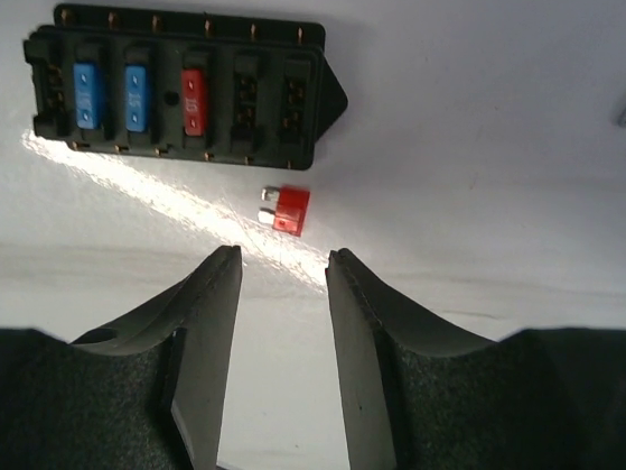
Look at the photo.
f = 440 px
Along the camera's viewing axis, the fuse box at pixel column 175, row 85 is 14 centimetres out.
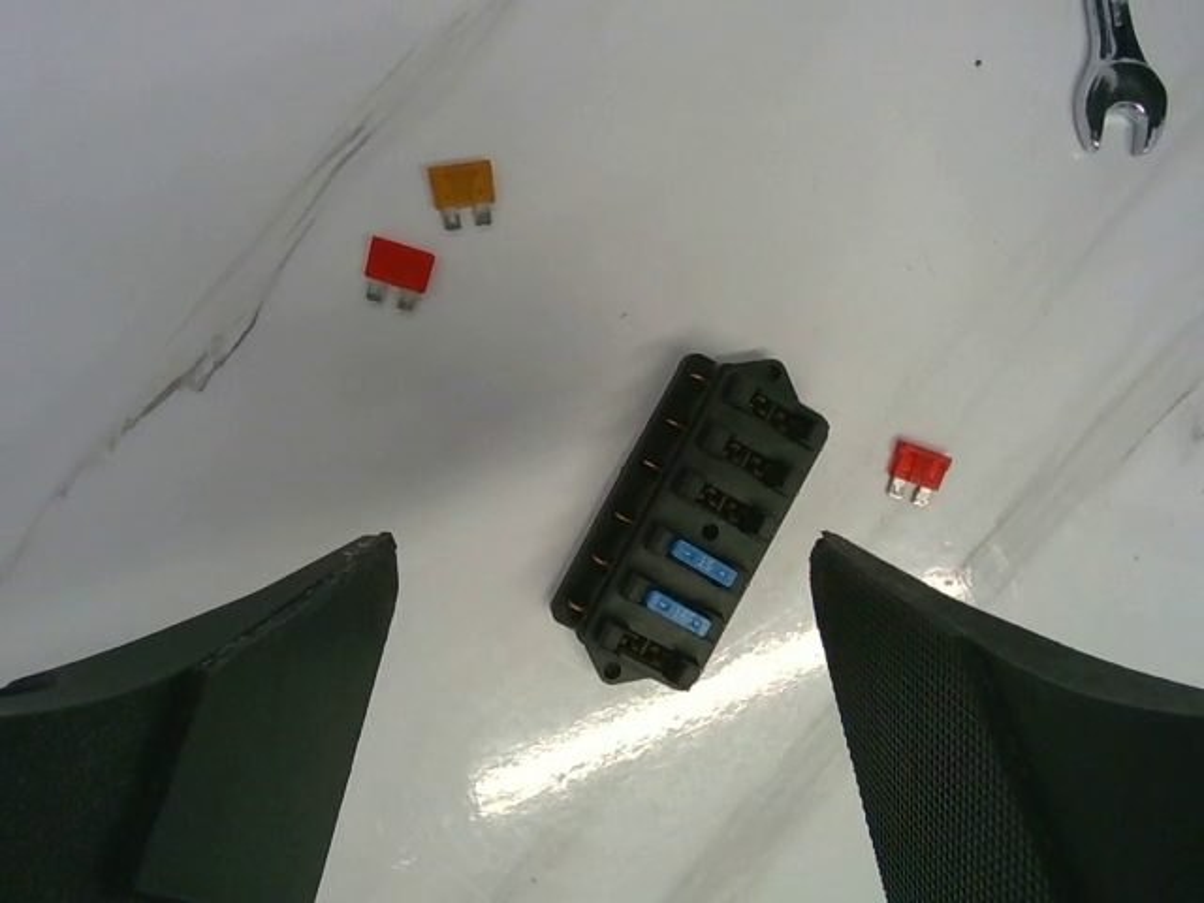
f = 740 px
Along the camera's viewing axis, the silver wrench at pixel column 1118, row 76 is 25 centimetres out.
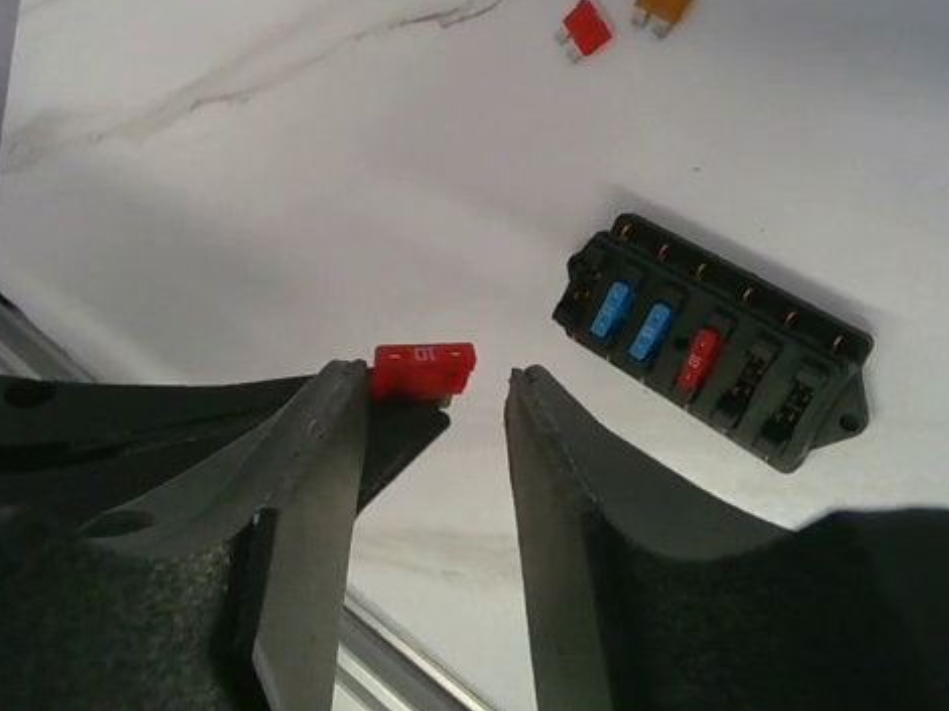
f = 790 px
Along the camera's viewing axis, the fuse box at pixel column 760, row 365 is 24 centimetres out.
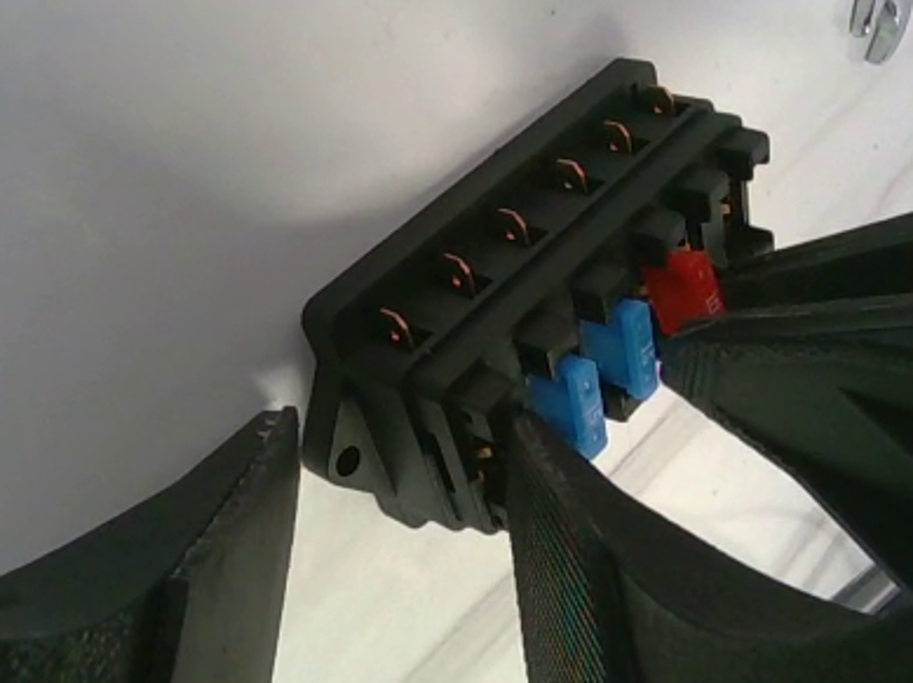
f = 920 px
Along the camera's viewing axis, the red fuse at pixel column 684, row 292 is 16 centimetres out.
